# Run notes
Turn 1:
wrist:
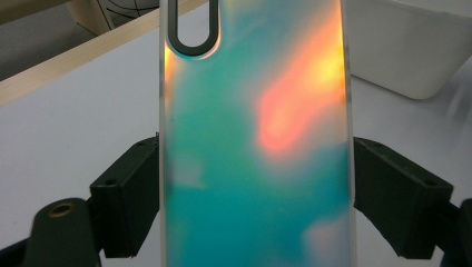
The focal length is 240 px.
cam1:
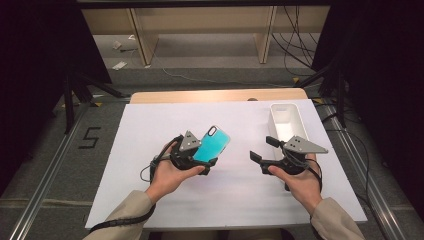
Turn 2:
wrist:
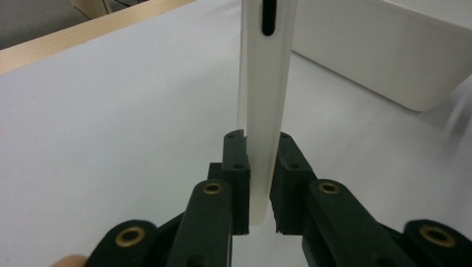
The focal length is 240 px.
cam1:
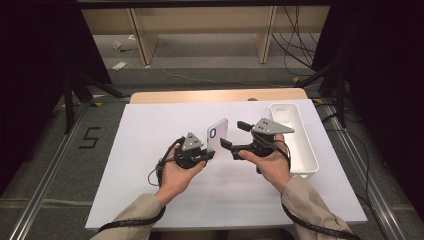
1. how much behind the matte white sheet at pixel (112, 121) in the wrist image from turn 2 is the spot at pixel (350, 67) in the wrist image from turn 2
about 3.7 centimeters
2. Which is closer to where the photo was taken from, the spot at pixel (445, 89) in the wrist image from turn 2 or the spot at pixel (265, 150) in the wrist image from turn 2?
the spot at pixel (265, 150) in the wrist image from turn 2
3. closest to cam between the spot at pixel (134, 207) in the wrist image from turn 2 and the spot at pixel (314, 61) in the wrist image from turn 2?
the spot at pixel (134, 207) in the wrist image from turn 2
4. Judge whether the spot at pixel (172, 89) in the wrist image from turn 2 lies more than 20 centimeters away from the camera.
yes
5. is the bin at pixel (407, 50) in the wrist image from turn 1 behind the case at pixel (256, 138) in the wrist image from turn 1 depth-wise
yes
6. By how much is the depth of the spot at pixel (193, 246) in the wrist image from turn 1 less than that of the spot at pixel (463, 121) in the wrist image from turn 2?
18.1 centimeters
